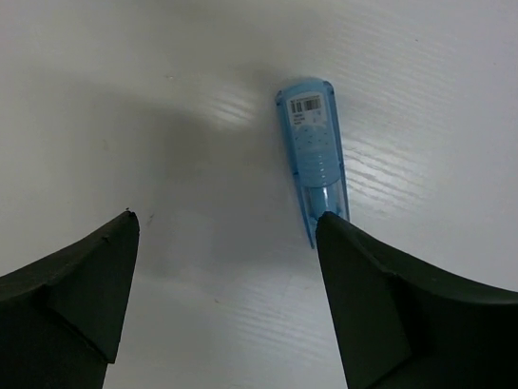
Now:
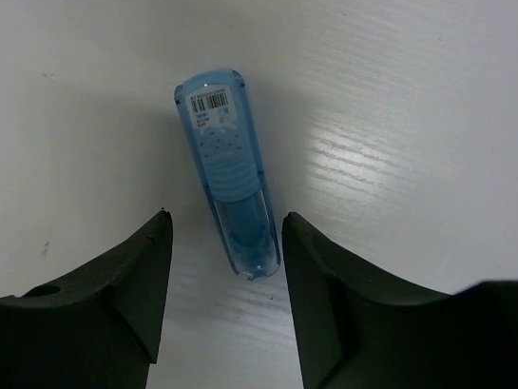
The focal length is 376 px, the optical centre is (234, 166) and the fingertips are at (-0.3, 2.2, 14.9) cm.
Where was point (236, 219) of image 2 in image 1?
[316, 202]
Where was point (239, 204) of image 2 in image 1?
[321, 190]
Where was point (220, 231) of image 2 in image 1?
[303, 212]
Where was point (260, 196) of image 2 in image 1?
[339, 184]
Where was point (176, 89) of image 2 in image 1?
[277, 94]
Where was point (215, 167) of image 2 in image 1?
[305, 158]
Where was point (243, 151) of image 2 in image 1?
[329, 146]
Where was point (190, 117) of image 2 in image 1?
[289, 116]
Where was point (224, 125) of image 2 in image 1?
[316, 124]
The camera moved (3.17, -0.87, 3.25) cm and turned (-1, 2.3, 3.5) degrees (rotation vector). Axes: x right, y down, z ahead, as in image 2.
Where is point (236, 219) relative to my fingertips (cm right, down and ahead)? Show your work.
In image 1: (316, 202)
Lens distortion: small
With the camera's turn undone = (316, 202) rotated by (1, -2.3, -3.5) degrees = (302, 191)
Disparity in x = 302 - 236 = 66 px
Pixels from centre = 302 - 234 = 68 px
Depth = (focal length × move right - pixels from centre × move ahead) / disparity = (376 × 3.17 - 68 × 3.25) / 66 = (1191.92 - 221) / 66 = 970.92 / 66 = 14.7 cm
Right of the camera = (x - centre x) × depth / focal length = (236 - 234) × 14.7 / 376 = 0.1 cm
Down from the camera = (y - centre y) × depth / focal length = (219 - 166) × 14.7 / 376 = 2.1 cm
From the fingertips = (right, down, depth) - fingertips = (0.1, 2.1, 14.7) - (-0.3, 2.2, 14.9) = (0.4, -0.1, -0.2) cm
Would the fingertips close on that exact spot? yes
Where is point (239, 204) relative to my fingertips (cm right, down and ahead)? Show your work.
In image 1: (321, 190)
Lens distortion: small
With the camera's turn undone = (321, 190) rotated by (1, -2.3, -3.5) degrees = (306, 178)
Disparity in x = 306 - 239 = 67 px
Pixels from centre = 306 - 234 = 72 px
Depth = (focal length × move right - pixels from centre × move ahead) / disparity = (376 × 3.17 - 72 × 3.25) / 67 = (1191.92 - 234) / 67 = 957.92 / 67 = 14.3 cm
Right of the camera = (x - centre x) × depth / focal length = (239 - 234) × 14.3 / 376 = 0.2 cm
Down from the camera = (y - centre y) × depth / focal length = (204 - 166) × 14.3 / 376 = 1.4 cm
From the fingertips = (right, down, depth) - fingertips = (0.2, 1.4, 14.3) - (-0.3, 2.2, 14.9) = (0.5, -0.8, -0.6) cm
Would the fingertips close on that exact spot? yes
